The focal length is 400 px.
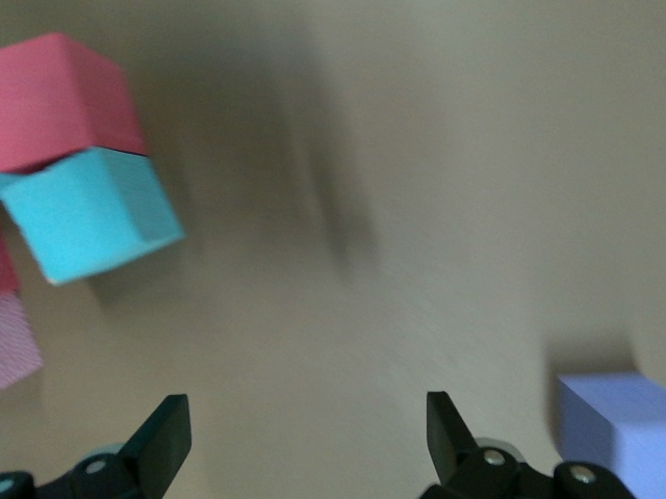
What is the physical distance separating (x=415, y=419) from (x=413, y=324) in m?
0.071

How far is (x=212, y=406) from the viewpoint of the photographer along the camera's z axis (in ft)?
0.959

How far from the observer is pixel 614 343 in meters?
0.279

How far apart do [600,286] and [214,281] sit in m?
0.266

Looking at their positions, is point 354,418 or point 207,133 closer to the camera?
point 207,133

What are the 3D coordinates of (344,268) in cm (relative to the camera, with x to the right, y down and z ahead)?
(0.6, 1.2, 27.6)

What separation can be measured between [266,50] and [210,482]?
1.024 feet

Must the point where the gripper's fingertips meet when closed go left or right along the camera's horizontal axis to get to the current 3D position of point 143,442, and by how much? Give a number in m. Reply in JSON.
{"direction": "left", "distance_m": 0.045}

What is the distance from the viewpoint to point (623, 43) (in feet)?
0.831

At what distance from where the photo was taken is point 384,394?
0.288 m

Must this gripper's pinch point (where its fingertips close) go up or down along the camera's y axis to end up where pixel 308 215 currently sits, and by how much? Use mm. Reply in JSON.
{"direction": "up", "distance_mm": 84}

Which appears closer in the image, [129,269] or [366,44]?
[366,44]

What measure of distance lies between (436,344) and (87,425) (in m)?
0.264

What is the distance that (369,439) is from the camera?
0.293m

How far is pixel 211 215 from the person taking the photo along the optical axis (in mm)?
273

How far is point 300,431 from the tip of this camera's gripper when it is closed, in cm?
14.9

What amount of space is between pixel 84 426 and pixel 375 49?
339mm

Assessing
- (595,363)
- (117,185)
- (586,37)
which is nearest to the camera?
(117,185)

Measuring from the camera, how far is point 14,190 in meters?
0.209

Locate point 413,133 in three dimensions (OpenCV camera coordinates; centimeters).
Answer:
(5.1, -7.7, 26.4)

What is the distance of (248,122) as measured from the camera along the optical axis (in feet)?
0.871

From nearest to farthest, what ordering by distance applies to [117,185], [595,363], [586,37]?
1. [117,185]
2. [586,37]
3. [595,363]

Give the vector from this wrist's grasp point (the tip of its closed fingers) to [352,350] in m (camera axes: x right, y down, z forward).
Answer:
(0.023, 0.011, 0.120)

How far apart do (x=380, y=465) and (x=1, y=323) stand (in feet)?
0.924

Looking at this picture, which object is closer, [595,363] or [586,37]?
[586,37]

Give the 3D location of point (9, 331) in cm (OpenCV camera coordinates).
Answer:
(-22.3, 5.5, 27.3)

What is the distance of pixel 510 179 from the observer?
0.266 meters
